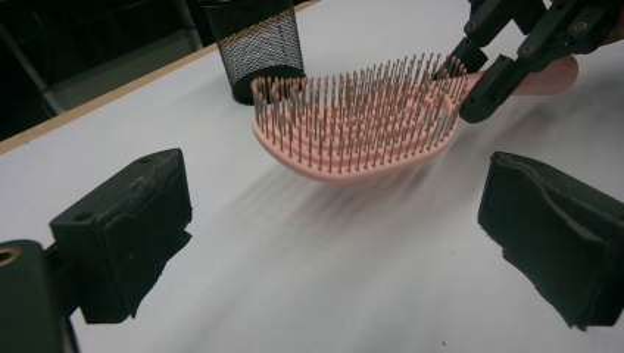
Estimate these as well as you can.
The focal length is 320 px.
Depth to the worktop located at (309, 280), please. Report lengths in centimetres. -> About 16.5cm
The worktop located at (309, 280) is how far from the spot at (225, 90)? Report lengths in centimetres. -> About 27.1cm
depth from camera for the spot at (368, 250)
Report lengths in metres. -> About 0.173m
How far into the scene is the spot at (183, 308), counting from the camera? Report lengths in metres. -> About 0.163m
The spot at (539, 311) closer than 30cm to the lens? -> Yes
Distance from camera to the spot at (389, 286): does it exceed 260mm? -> No
